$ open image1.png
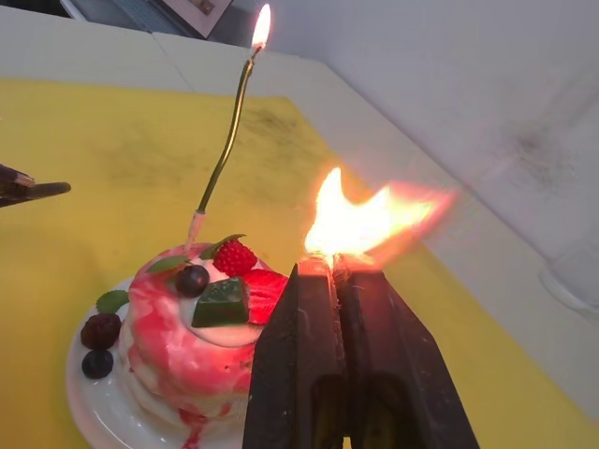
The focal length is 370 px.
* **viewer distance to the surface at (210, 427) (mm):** 169
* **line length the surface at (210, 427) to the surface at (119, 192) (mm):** 201
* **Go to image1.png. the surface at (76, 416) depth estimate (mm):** 170
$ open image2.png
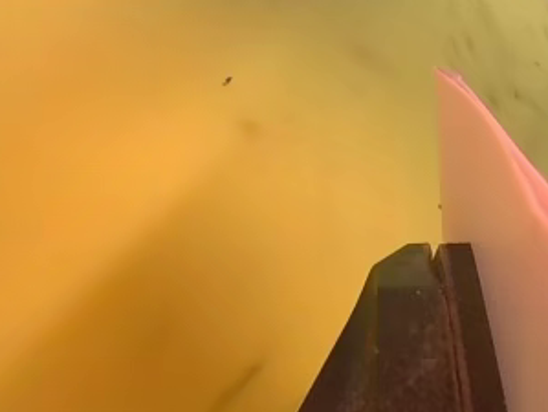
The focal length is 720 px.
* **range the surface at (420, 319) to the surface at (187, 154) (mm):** 109
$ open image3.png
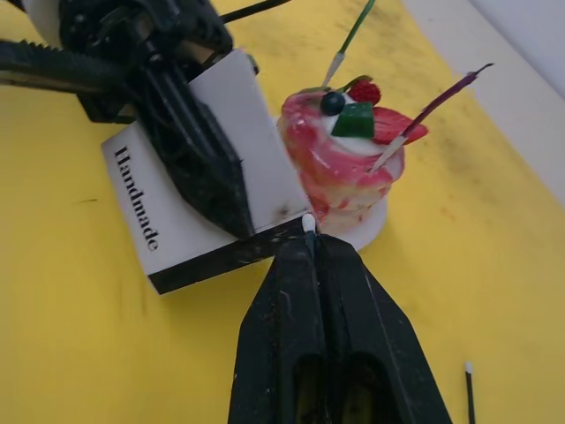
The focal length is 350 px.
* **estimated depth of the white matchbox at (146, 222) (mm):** 156
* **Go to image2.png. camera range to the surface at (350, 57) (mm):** 231
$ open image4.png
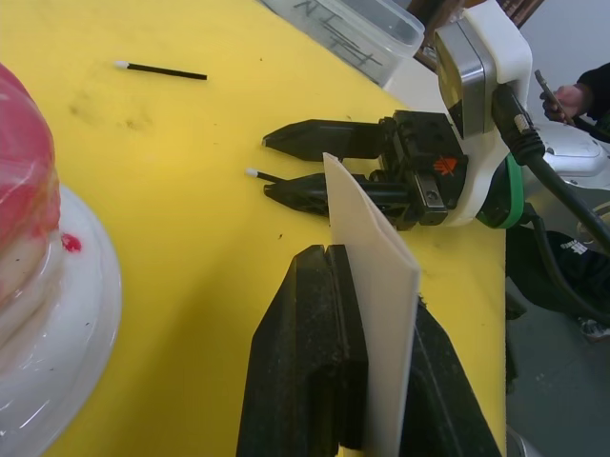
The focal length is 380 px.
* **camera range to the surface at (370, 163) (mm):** 255
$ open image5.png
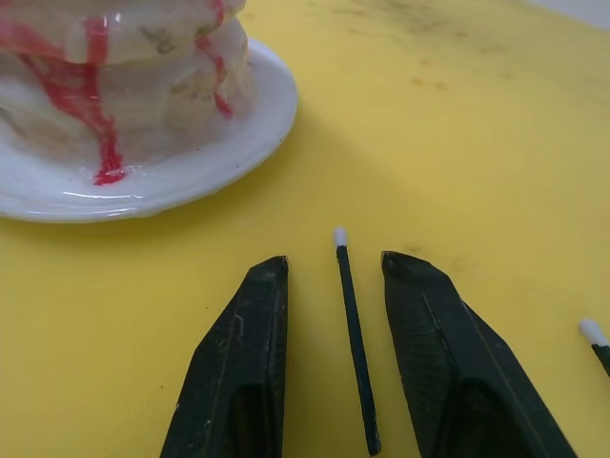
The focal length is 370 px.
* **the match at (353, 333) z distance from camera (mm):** 92
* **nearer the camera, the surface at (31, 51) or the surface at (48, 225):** surface at (31, 51)
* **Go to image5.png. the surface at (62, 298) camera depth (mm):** 93
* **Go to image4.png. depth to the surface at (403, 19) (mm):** 441
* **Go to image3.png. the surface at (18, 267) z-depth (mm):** 175
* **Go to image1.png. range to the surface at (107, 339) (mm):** 188
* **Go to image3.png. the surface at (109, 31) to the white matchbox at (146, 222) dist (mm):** 78
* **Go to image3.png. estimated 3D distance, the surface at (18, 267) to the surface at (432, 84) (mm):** 438
